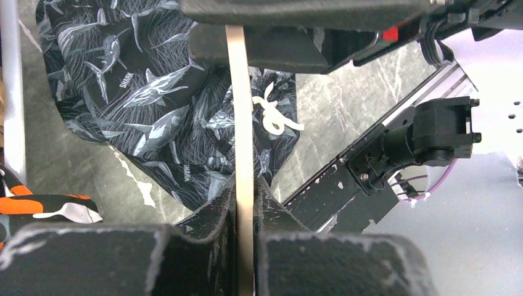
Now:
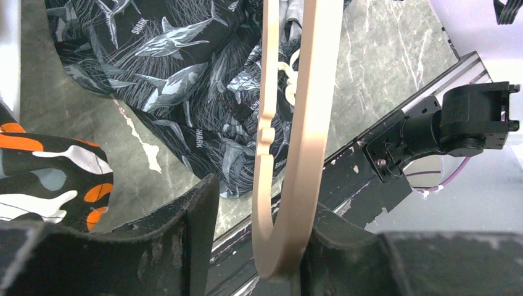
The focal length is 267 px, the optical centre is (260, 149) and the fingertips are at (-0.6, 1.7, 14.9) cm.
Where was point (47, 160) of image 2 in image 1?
[45, 220]
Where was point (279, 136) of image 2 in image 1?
[256, 166]
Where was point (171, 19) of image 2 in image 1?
[153, 70]
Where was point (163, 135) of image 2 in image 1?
[153, 175]
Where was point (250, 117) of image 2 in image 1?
[230, 150]
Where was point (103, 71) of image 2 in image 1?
[96, 124]
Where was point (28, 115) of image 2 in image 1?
[36, 168]
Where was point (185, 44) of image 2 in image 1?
[167, 91]
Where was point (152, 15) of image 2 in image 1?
[137, 68]
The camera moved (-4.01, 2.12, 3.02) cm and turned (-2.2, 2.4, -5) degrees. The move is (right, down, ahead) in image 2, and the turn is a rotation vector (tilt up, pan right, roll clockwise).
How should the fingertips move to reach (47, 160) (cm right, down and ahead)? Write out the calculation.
Same point in image 1: (45, 220)
Lens distortion: small
Without the rotation = (45, 220) rotated by (2.2, -2.4, 5) degrees = (23, 192)
Shift in y = 192 - 160 = 32 px
Pixels from centre = 192 - 149 = 43 px
Depth = (focal length × move down - pixels from centre × move ahead) / shift = (267 × 2.12 - 43 × 3.02) / 32 = (566.04 - 129.86) / 32 = 436.18 / 32 = 13.6 cm
Right of the camera ≈ -11.0 cm
Down from the camera ≈ 0.6 cm
Offset = (right, down, depth) - fingertips = (-11.0, 0.6, 13.6) - (-0.6, 1.7, 14.9) = (-10.4, -1.1, -1.3) cm
Is that point where the fingertips would close? no
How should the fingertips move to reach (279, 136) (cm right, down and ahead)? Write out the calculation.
Same point in image 1: (256, 166)
Lens distortion: small
Without the rotation = (256, 166) rotated by (2.2, -2.4, 5) degrees = (244, 155)
Shift in x = 244 - 279 = -35 px
Pixels from centre = 244 - 260 = -16 px
Depth = (focal length × move right - pixels from centre × move ahead) / shift = (267 × (-4.01) - (-16) × 3.02) / (-35) = (-1070.67 - (-48.32)) / (-35) = -1022.35 / (-35) = 29.2 cm
Right of the camera = (x - centre x) × depth / focal length = (279 - 260) × 29.2 / 267 = 2.1 cm
Down from the camera = (y - centre y) × depth / focal length = (136 - 149) × 29.2 / 267 = -1.4 cm
Offset = (right, down, depth) - fingertips = (2.1, -1.4, 29.2) - (-0.6, 1.7, 14.9) = (2.7, -3.1, 14.3) cm
Is that point where the fingertips would close? no
